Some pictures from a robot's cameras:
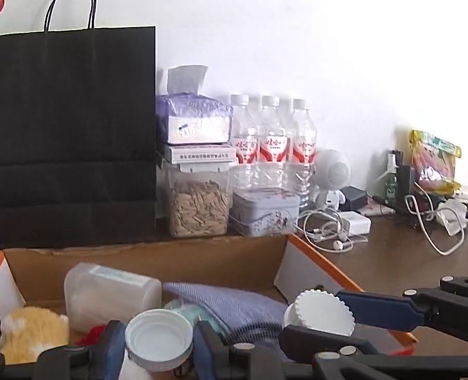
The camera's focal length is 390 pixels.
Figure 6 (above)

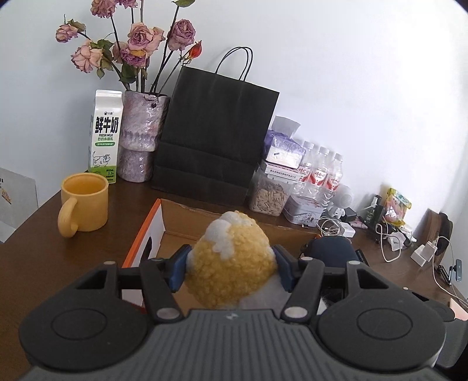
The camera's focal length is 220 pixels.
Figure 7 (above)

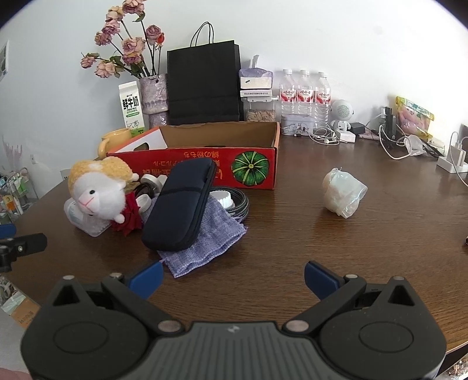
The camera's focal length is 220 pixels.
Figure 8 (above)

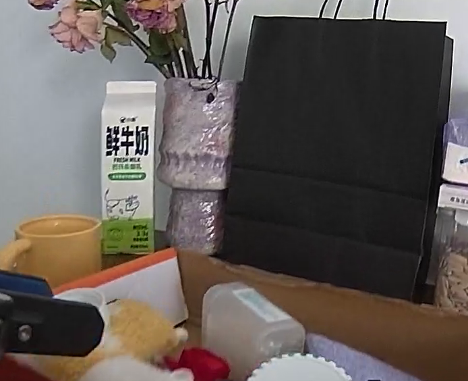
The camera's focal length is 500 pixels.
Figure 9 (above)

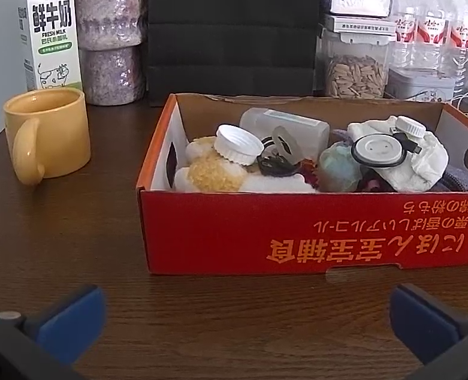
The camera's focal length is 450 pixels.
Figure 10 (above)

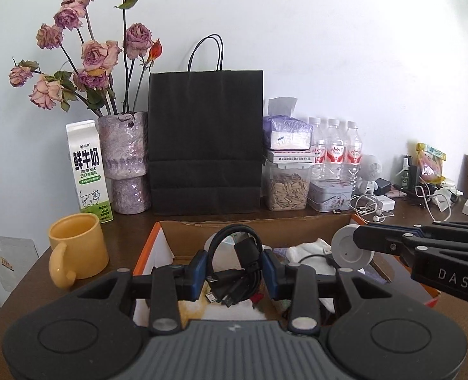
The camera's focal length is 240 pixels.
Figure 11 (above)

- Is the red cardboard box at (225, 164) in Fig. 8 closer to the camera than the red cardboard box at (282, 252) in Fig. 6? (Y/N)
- Y.
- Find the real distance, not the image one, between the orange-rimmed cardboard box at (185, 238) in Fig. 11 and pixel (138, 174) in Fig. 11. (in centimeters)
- Approximately 23.3 centimeters.
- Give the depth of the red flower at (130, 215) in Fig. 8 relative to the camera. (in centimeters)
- Approximately 26.0 centimeters.
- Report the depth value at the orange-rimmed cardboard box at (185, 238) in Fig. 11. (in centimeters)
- Approximately 35.9 centimeters.
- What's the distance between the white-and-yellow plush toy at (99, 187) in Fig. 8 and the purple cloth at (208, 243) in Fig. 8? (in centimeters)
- Approximately 13.9 centimeters.
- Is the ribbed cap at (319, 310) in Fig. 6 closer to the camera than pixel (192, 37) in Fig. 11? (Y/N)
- Y.
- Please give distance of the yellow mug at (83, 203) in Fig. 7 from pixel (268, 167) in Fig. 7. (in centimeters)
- Approximately 40.5 centimeters.
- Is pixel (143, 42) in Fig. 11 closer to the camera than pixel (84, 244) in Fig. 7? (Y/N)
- N.
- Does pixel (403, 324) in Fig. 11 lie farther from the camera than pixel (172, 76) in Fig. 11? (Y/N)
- N.
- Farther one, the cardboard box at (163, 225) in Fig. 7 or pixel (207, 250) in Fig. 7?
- The cardboard box at (163, 225) in Fig. 7.
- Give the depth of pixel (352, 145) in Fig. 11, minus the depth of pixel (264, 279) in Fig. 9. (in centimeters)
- 20.0 centimeters.
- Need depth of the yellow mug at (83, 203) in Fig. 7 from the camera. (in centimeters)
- Approximately 30.0 centimeters.
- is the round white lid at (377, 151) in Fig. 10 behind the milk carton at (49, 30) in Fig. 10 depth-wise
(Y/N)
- N.
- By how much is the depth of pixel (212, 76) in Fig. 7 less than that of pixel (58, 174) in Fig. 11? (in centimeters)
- 10.9 centimeters.
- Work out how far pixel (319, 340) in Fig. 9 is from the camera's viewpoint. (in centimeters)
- Approximately 31.7 centimeters.
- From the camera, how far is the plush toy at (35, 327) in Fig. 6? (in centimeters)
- Approximately 24.5 centimeters.
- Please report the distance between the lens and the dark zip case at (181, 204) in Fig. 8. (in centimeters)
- Approximately 23.7 centimeters.
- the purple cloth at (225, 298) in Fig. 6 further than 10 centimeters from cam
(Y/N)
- Y.
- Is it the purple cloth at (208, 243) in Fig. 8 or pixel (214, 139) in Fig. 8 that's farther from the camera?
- Pixel (214, 139) in Fig. 8.
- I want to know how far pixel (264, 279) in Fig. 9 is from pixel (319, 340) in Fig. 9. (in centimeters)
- Approximately 10.5 centimeters.
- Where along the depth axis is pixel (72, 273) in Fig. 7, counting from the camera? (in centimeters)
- Approximately 24.0 centimeters.
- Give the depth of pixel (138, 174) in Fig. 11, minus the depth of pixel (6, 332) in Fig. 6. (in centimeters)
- 26.8 centimeters.
